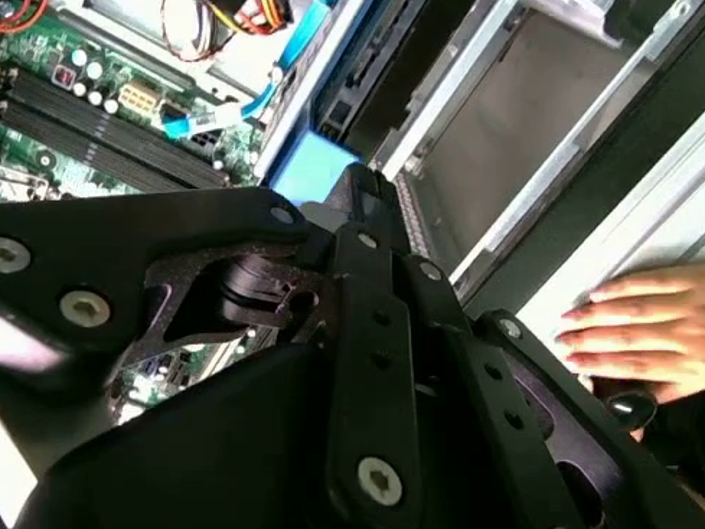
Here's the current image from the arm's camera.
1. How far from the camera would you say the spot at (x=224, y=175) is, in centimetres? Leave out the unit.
33.2
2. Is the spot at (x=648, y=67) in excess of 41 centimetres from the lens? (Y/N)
N
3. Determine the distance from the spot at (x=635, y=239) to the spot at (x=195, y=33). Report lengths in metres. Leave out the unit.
0.318
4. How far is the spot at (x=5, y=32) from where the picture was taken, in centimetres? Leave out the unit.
26.6
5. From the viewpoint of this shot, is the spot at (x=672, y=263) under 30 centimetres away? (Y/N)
N
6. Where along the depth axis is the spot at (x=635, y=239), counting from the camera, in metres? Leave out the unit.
0.402
